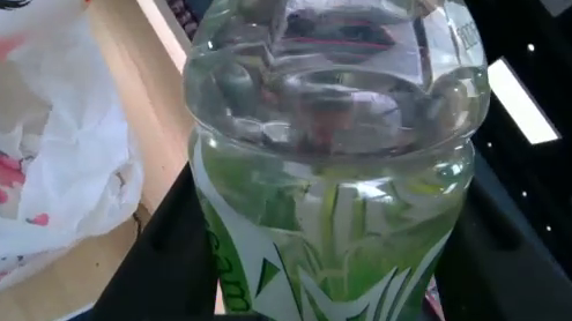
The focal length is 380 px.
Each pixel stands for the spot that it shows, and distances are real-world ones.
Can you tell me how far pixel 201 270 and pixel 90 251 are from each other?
36.6cm

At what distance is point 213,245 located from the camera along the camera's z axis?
88 mm

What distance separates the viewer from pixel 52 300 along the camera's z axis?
0.31 m

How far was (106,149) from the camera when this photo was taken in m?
0.40

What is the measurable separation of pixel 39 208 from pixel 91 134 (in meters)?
0.10

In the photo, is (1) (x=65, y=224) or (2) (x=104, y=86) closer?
(1) (x=65, y=224)

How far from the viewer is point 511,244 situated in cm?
8.1

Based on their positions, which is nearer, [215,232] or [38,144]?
[215,232]

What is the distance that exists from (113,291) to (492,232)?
8.0 centimetres

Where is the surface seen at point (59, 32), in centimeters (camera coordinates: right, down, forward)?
(-22.1, -12.5, 37.2)

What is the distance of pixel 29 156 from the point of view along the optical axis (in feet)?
1.22

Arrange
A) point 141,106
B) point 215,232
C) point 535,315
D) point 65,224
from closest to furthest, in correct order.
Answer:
point 535,315 < point 215,232 < point 65,224 < point 141,106

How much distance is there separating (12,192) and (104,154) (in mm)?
86

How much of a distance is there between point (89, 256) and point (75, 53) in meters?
0.21

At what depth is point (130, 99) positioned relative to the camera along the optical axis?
23.42 inches

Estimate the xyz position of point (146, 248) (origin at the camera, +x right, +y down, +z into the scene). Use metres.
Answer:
(-0.030, 0.019, 0.082)

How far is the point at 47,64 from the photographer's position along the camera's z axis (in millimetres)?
386

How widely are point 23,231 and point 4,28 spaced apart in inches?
5.65

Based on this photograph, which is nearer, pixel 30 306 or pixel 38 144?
pixel 30 306

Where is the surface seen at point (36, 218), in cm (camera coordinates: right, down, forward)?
(-21.7, 5.1, 33.5)

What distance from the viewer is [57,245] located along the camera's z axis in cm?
28.7

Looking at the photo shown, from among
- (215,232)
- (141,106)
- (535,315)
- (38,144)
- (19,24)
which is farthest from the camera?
(141,106)

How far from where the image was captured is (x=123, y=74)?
0.60 meters
